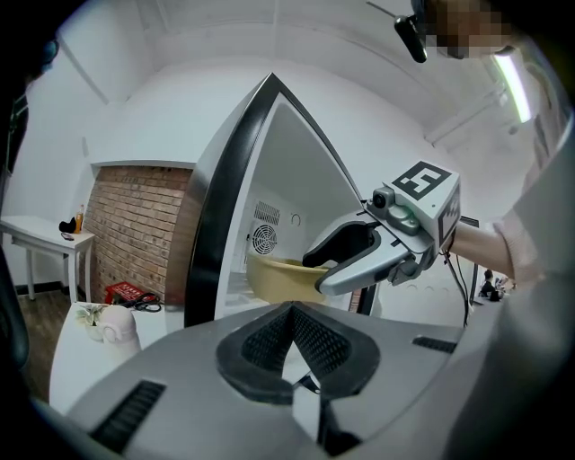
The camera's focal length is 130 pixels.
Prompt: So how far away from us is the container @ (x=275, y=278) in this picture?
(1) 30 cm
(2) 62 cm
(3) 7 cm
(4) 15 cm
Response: 4

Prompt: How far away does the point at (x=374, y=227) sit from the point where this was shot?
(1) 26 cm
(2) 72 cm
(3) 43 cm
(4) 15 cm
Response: 4

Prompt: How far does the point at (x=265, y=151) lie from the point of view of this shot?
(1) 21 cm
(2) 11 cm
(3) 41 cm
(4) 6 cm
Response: 1

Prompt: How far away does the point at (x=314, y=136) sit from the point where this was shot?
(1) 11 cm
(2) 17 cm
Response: 2

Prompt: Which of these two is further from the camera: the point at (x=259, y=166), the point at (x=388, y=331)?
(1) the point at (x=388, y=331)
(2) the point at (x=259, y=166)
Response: 2

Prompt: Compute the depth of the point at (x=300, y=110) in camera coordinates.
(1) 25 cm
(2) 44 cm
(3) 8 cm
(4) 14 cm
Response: 4

